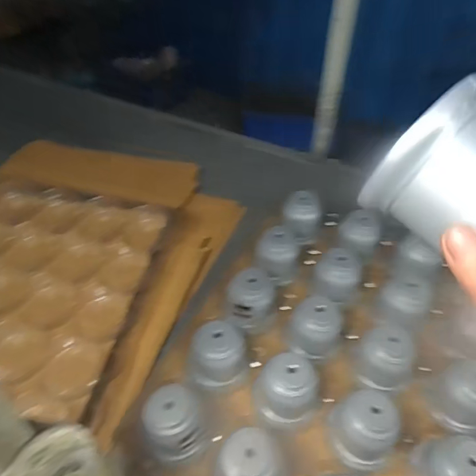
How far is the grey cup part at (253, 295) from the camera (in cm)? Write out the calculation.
Opposite edges: (251, 267), (250, 330)
Actual size ≈ 9.7 cm
Size in the image = √((251 - 250)² + (330 - 267)²) = 63 px
Focal length ≈ 420 px
Distance = focal length × actual size / size in the image = 420 × 9.7 / 63 = 64.7 cm
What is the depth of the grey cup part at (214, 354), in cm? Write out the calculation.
Opposite edges: (217, 320), (217, 388)
Actual size ≈ 9.2 cm
Size in the image = 388 - 320 = 68 px
Distance = focal length × actual size / size in the image = 420 × 9.2 / 68 = 56.8 cm
